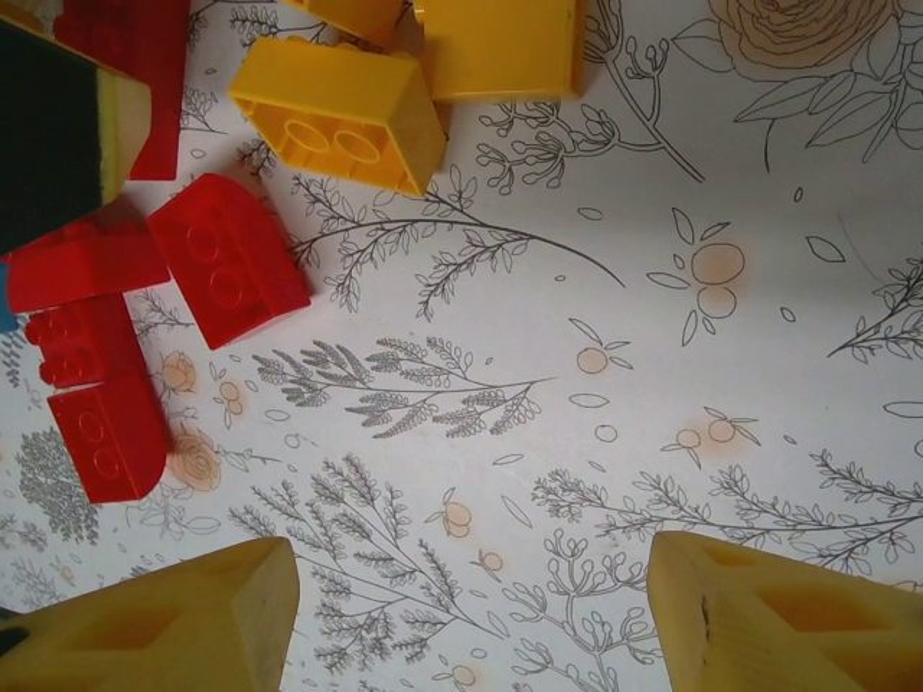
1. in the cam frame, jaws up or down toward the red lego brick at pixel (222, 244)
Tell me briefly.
Up, in the camera frame.
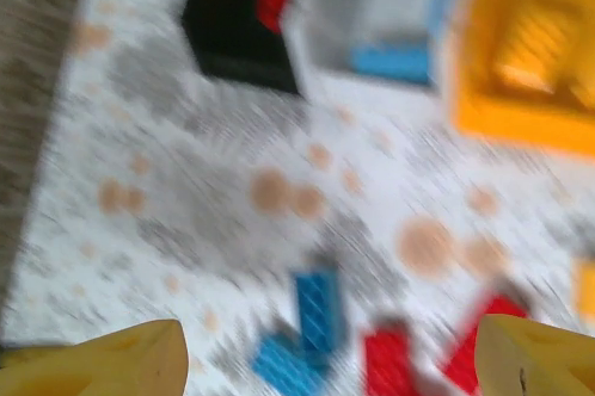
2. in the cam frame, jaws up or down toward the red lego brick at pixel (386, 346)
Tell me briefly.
Down, in the camera frame.
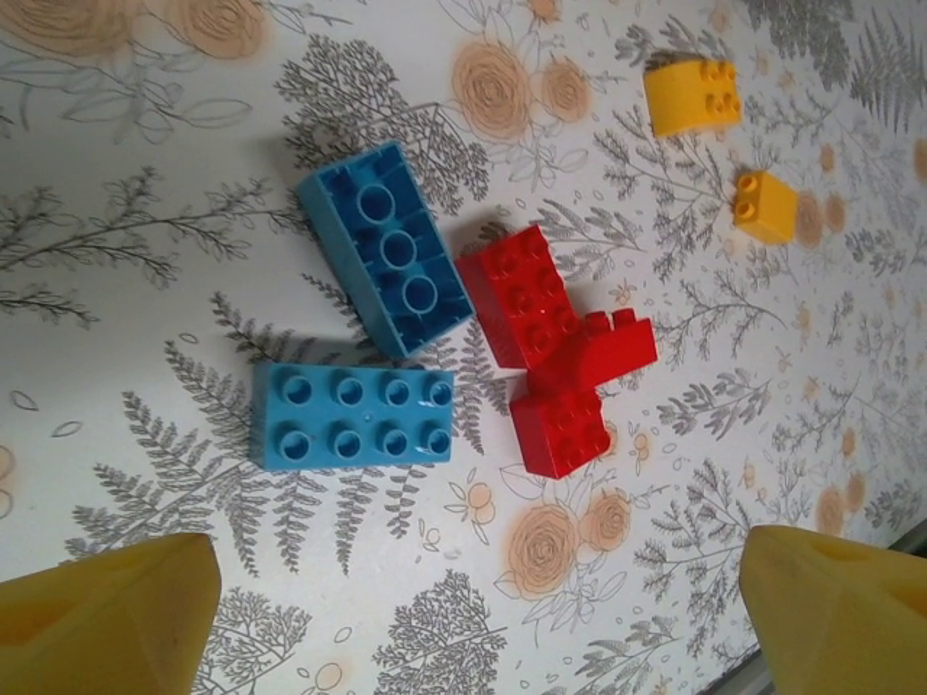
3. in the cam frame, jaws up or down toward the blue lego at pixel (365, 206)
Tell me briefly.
Up, in the camera frame.
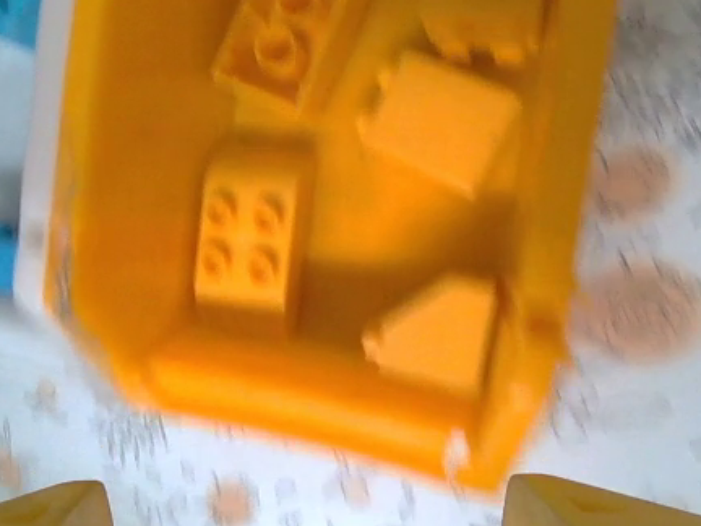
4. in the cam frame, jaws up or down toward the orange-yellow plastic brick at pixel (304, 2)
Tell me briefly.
Up, in the camera frame.
